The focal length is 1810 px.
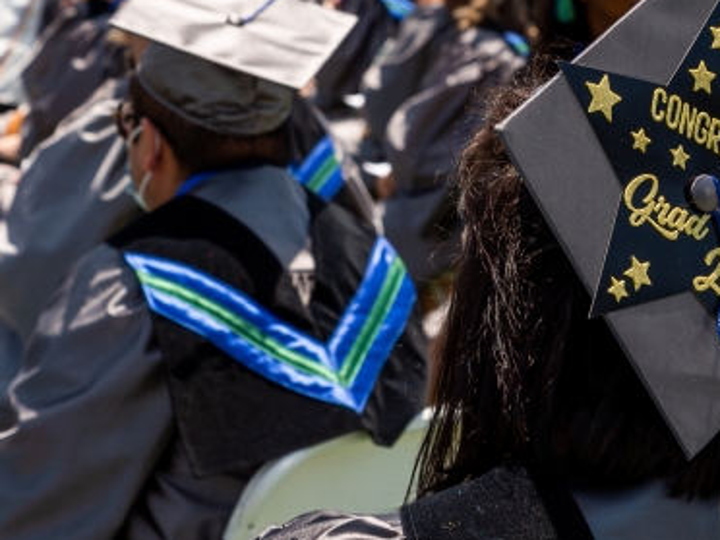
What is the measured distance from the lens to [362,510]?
283 cm

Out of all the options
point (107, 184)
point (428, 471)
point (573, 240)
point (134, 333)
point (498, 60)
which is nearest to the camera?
point (573, 240)

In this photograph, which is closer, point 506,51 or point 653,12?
point 653,12

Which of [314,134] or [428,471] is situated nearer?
[428,471]

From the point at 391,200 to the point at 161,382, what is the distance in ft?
12.3

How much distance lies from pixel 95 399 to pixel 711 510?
48.7 inches

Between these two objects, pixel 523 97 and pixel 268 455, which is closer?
pixel 523 97

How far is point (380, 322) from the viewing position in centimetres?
291

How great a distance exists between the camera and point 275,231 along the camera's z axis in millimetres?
2847

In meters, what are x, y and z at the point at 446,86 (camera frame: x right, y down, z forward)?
(0.29, -0.61, 6.03)

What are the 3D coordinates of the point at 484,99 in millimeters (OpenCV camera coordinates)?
(129, -176, 1863)

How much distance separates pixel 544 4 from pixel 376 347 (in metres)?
2.57

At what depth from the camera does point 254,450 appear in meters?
2.66

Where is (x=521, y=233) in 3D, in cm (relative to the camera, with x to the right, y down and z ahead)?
(14, -3, 157)

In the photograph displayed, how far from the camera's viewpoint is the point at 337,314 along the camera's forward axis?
9.40 feet

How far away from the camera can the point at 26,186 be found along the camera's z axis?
12.6ft

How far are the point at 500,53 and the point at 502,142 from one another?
4.65m

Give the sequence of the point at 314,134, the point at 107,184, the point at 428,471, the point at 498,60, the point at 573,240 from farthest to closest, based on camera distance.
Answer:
the point at 498,60, the point at 314,134, the point at 107,184, the point at 428,471, the point at 573,240

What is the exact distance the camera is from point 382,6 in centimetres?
910

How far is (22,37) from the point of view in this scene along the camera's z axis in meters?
8.72

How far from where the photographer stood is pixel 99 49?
6.77 meters

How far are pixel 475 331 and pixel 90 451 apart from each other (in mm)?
1152

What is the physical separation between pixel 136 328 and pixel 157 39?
0.55m
